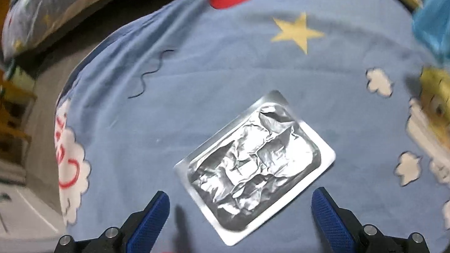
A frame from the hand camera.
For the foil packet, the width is 4 in.
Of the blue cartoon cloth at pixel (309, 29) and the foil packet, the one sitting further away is the blue cartoon cloth.
